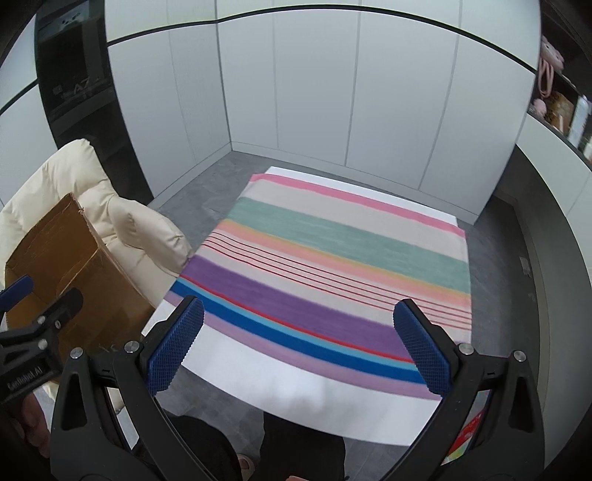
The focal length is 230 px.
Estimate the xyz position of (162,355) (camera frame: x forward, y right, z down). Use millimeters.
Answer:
(65, -50, 45)

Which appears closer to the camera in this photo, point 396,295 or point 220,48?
point 396,295

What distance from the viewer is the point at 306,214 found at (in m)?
0.501

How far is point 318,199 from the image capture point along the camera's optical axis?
1.754ft

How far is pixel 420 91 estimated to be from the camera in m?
0.804

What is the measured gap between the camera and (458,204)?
3.577ft

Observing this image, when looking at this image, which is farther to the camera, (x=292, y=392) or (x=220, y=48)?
(x=220, y=48)

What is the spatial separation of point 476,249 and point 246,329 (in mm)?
1277

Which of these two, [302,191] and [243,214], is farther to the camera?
[302,191]

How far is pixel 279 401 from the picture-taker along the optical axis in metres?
0.255

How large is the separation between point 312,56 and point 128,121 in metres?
0.988

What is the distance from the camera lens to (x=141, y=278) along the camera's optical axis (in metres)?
0.435

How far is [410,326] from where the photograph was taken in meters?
0.085

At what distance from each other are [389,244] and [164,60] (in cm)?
133.8

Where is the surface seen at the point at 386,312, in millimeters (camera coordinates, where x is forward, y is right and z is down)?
(346, 149, 132)

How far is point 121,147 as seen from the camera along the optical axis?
2.717 ft

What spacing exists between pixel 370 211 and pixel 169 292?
1.505 feet

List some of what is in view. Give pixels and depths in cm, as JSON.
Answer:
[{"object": "striped cloth", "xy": [333, 266], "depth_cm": 41.0}]
